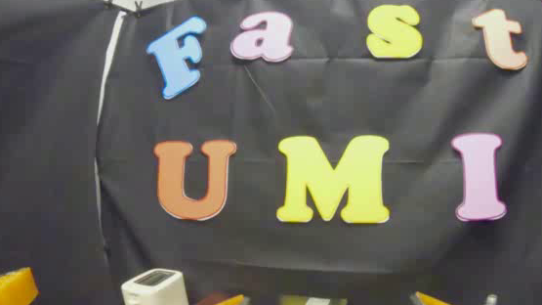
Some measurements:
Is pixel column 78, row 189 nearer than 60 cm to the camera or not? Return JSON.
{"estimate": false}
